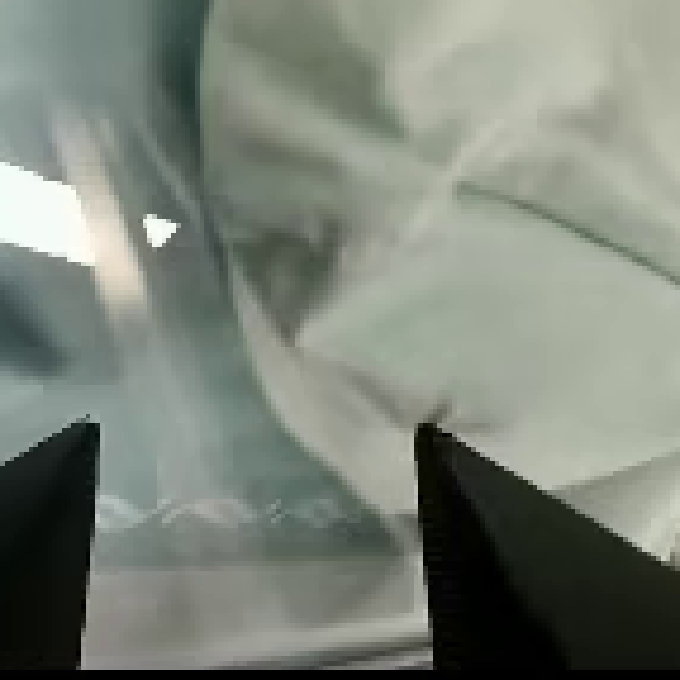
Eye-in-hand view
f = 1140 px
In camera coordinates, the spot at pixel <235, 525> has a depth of 25.3 centimeters.
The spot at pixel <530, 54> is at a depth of 17.2 centimeters.
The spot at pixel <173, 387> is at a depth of 19.5 centimeters.
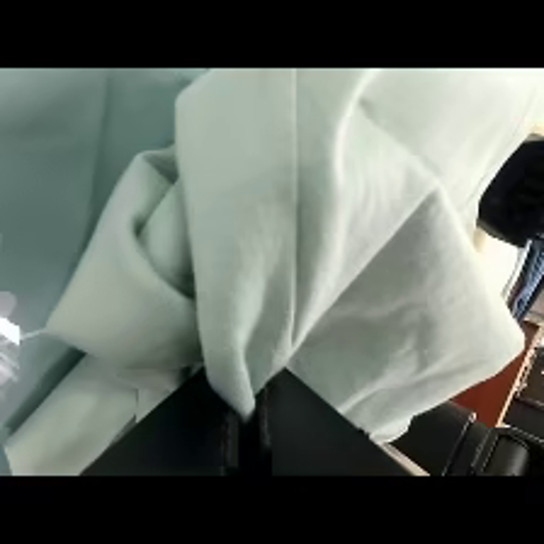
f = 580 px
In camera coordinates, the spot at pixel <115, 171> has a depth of 17.2 centimeters.
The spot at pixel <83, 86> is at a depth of 15.3 centimeters.
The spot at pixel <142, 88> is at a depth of 16.9 centimeters.
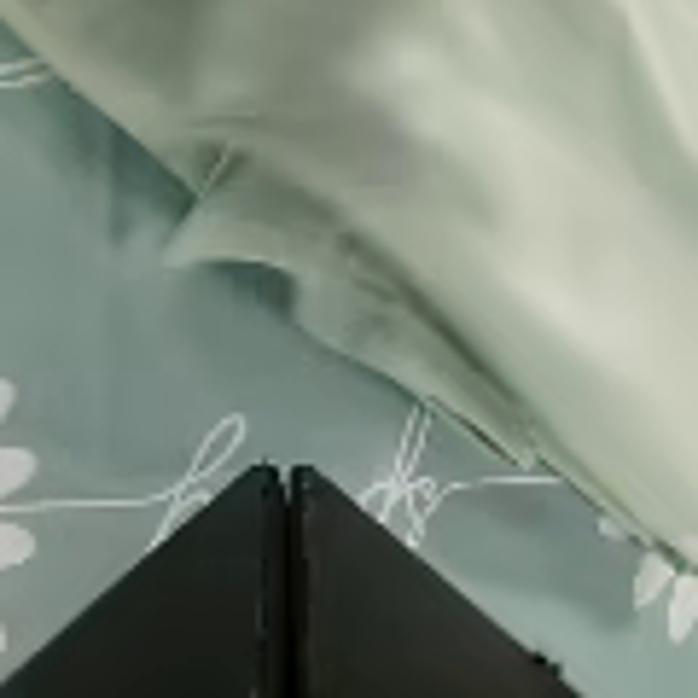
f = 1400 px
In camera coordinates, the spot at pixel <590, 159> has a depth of 45.5 centimeters.
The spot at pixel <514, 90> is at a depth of 44.0 centimeters.
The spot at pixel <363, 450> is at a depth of 41.4 centimeters.
